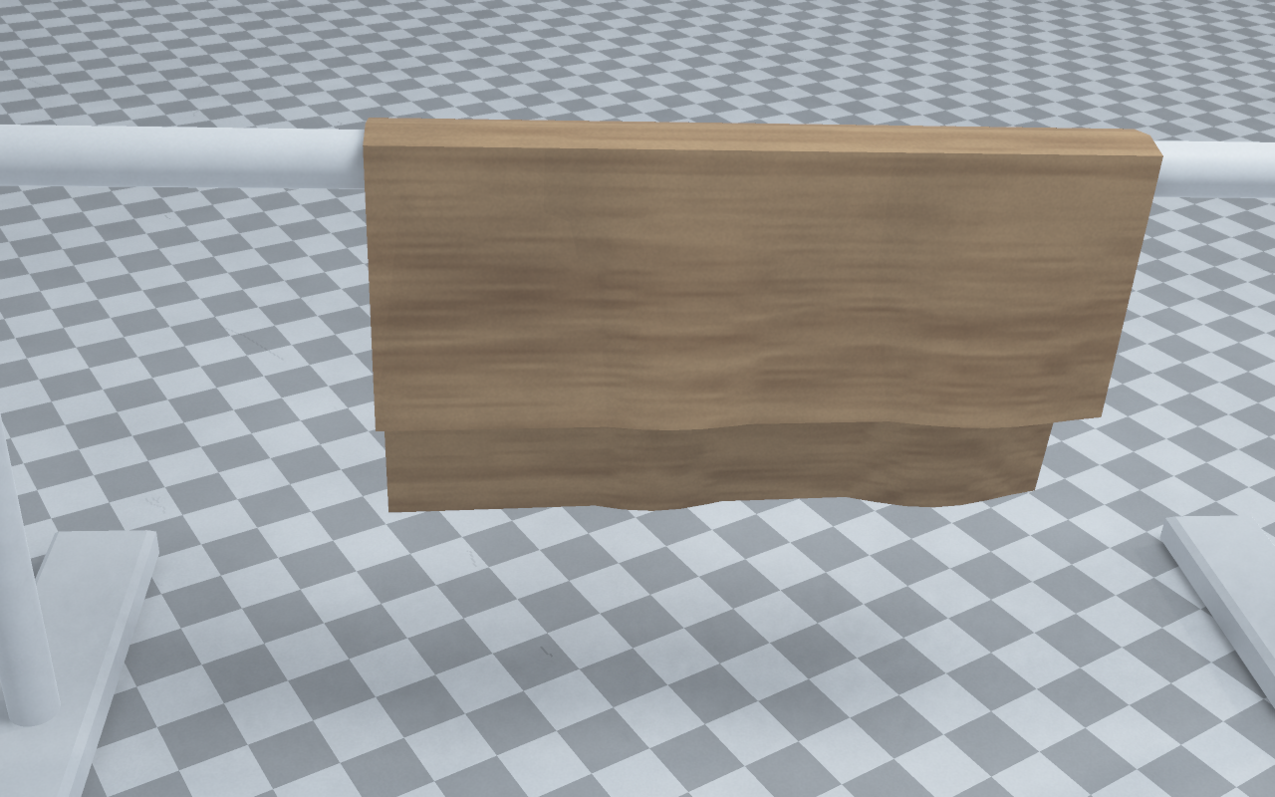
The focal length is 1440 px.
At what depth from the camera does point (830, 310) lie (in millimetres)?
322

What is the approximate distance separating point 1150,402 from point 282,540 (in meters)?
0.331

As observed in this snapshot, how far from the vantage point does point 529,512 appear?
0.478 m

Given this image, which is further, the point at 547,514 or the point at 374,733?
the point at 547,514

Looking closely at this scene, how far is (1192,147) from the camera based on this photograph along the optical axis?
0.317 m

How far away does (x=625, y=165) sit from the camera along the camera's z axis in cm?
30.1

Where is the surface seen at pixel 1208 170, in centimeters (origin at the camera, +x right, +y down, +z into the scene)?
(12.5, -5.0, 31.6)

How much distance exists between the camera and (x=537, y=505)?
1.204 feet

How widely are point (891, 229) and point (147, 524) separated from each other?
0.886 ft

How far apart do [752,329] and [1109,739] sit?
0.170 meters

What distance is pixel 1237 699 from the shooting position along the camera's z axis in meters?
0.415

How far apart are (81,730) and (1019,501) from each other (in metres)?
0.307

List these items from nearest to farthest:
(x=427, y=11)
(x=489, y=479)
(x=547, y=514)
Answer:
(x=489, y=479) < (x=547, y=514) < (x=427, y=11)

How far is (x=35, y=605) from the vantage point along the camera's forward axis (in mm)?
353

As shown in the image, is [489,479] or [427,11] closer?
[489,479]

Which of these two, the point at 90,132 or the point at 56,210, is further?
the point at 56,210

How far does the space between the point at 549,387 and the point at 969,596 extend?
0.189 m

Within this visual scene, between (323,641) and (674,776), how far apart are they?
11.2 centimetres

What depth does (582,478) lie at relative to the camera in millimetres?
364

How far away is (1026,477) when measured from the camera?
381 millimetres

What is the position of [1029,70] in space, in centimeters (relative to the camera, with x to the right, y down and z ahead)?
(25.0, -21.0, 92.2)

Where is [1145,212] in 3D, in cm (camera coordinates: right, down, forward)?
(11.1, -4.1, 31.7)

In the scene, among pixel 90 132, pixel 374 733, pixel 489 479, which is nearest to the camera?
pixel 90 132
